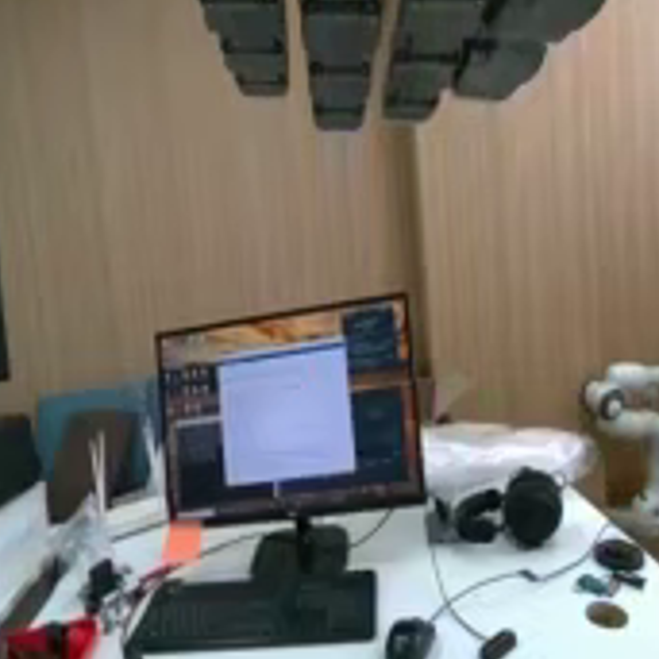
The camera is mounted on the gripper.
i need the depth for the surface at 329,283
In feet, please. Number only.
8.7
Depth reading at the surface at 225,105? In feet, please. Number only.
8.5
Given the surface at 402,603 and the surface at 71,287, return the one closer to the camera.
surface at 402,603
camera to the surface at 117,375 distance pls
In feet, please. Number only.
8.6
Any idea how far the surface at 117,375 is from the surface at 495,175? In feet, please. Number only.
6.6
